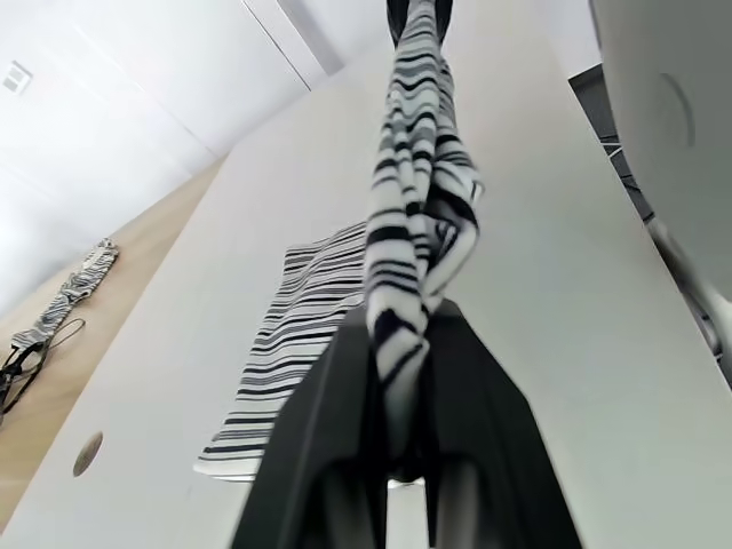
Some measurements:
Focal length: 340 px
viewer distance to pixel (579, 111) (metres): 0.29
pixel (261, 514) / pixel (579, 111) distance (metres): 0.36
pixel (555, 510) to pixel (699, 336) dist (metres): 0.17
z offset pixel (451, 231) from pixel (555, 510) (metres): 0.03
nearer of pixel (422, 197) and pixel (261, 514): pixel (261, 514)
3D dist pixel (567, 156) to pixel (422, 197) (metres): 0.25
